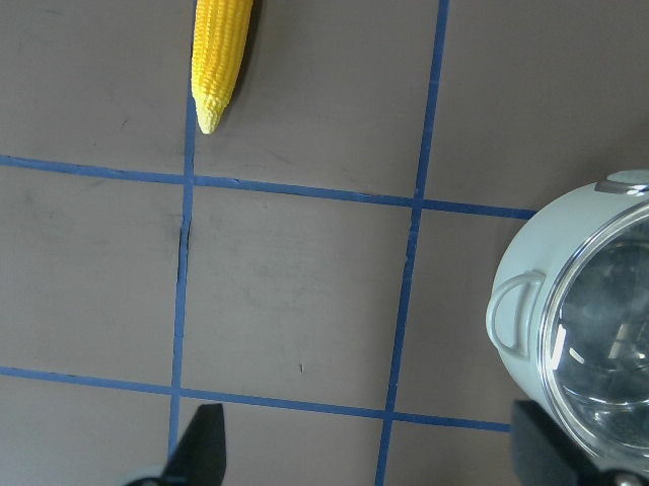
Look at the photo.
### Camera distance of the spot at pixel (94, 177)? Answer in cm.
About 49.5 centimeters.

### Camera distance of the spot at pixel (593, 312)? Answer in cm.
About 45.2 centimeters.

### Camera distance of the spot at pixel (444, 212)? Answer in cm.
About 48.8 centimeters.

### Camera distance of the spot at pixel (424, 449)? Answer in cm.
About 52.7 centimeters.

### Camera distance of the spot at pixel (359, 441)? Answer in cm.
About 52.9 centimeters.

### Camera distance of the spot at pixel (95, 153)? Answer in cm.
About 49.1 centimeters.

